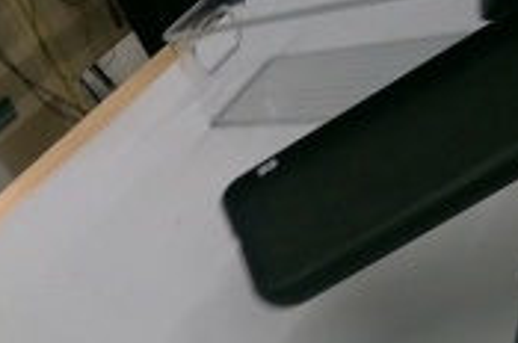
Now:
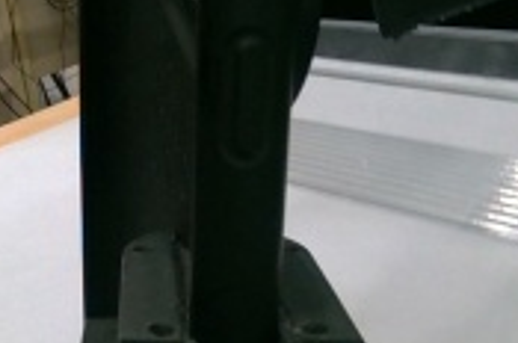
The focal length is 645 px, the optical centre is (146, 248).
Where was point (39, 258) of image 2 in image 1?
[120, 263]
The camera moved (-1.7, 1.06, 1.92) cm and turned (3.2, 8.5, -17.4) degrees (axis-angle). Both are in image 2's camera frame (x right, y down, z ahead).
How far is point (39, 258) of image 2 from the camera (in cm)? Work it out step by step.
Match in image 1: (120, 263)
Lens distortion: small
Corrected for the turn = (120, 263) rotated by (-3.2, -8.5, 17.4) degrees = (15, 276)
Parallax in x = 15 - 39 = -24 px
Pixels from centre = 15 - 146 = -131 px
Depth = (focal length * move right - pixels from centre * move ahead) / parallax = (645 * (-1.7) - (-131) * 1.92) / (-24) = (-1096.5 - (-251.52)) / (-24) = -844.98 / (-24) = 35.2 cm
